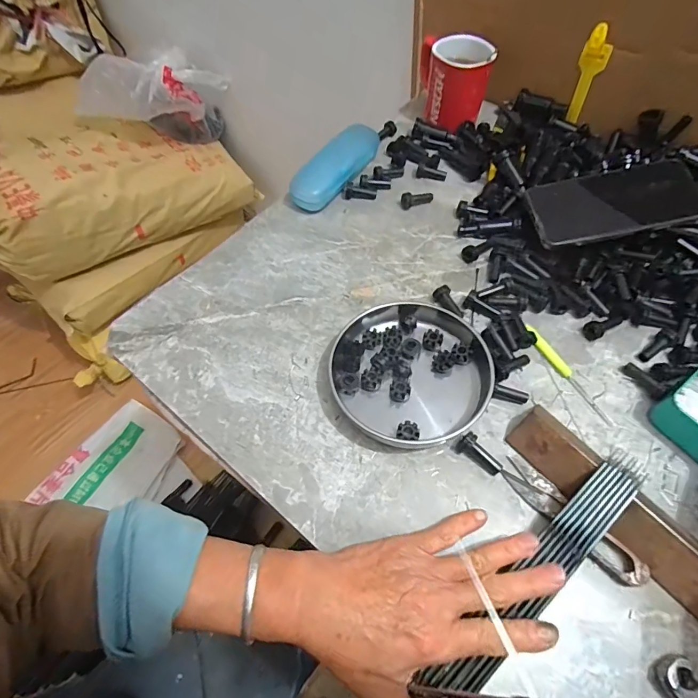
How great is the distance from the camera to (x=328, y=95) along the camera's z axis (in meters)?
1.620

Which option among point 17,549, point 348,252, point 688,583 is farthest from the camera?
point 348,252

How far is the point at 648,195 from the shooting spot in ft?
1.477

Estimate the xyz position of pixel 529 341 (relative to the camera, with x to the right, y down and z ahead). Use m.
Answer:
(0.172, -0.007, 0.406)

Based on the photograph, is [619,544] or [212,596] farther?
[619,544]

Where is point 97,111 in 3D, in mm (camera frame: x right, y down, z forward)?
(-575, -544, 975)

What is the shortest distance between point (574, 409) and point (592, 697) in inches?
8.16

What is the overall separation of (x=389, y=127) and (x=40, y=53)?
1116mm

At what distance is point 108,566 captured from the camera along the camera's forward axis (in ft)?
0.869

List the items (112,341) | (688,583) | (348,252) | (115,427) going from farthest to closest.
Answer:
(115,427) > (348,252) > (112,341) > (688,583)

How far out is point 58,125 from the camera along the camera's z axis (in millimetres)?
992

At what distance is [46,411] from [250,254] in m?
1.125

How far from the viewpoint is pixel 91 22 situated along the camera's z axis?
3.726 ft

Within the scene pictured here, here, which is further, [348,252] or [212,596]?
[348,252]

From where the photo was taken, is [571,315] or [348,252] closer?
[571,315]

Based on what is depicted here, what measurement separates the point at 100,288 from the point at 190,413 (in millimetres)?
848

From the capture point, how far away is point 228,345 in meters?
0.418

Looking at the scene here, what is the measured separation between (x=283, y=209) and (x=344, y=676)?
45.4 centimetres

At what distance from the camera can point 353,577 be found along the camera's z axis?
286mm

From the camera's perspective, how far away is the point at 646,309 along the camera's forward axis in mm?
423

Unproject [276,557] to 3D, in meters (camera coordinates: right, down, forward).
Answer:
(-0.049, 0.142, 0.289)

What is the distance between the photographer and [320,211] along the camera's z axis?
509mm

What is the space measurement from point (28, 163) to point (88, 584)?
97.8 centimetres
